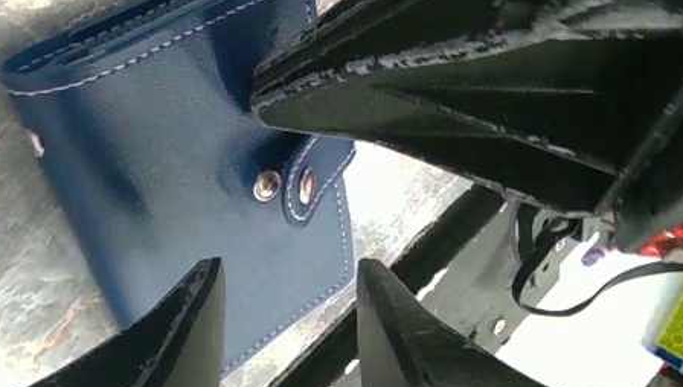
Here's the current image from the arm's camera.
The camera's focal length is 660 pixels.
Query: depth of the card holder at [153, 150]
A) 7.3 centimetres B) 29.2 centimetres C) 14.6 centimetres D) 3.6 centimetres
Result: C
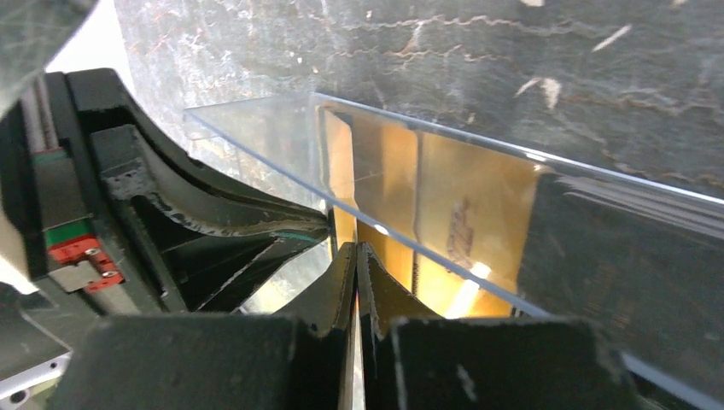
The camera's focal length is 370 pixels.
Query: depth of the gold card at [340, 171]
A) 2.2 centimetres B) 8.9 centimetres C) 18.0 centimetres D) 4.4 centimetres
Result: C
